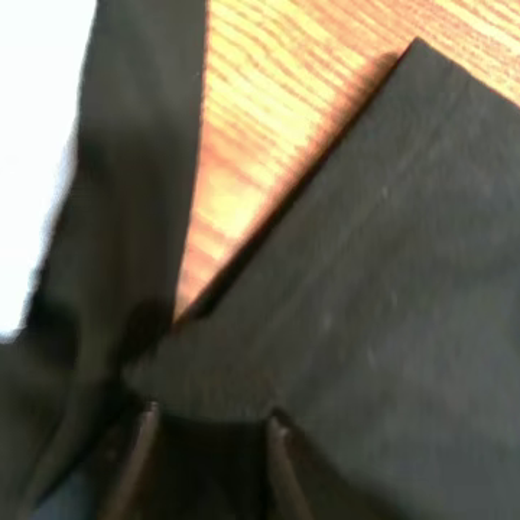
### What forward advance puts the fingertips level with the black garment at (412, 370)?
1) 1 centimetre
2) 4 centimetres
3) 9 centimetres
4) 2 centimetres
2

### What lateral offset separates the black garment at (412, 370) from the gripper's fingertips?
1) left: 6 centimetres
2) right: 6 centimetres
2

